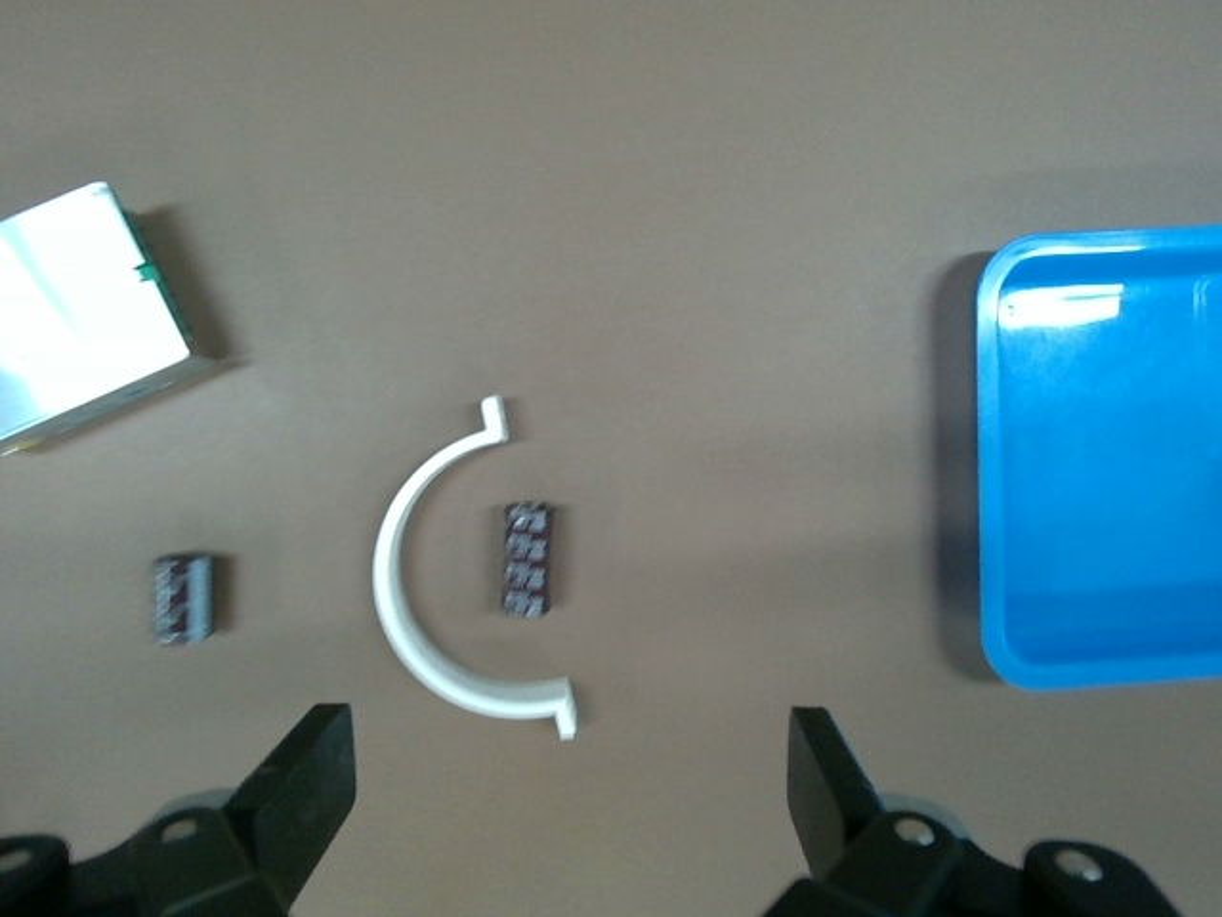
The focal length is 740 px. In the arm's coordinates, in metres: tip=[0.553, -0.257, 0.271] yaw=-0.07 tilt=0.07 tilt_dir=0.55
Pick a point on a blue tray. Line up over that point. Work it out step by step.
Blue tray: pixel (1096, 323)
Going straight down, the gripper lands at: (573, 549)
Offset right in the picture ≈ 0.321 m
Offset up in the picture ≈ 0.131 m
Picture right, in the arm's axes = (cos(yaw), sin(yaw)) = (cos(-0.07), sin(-0.07)) = (0.998, -0.070)
Picture up, in the arm's axes = (-sin(yaw), cos(yaw)) = (0.070, 0.998)
Move = offset right · picture right + offset up · picture up = 0.321 · (0.998, -0.070) + 0.131 · (0.070, 0.998) = (0.330, 0.108) m
New position = tip + move = (0.553, -0.257) + (0.330, 0.108) = (0.883, -0.149) m
Distance to move = √(0.330² + 0.108²) = 0.347 m
Lined up before moving (within 0.02 m)? 0.347 ≥ 0.02, so no
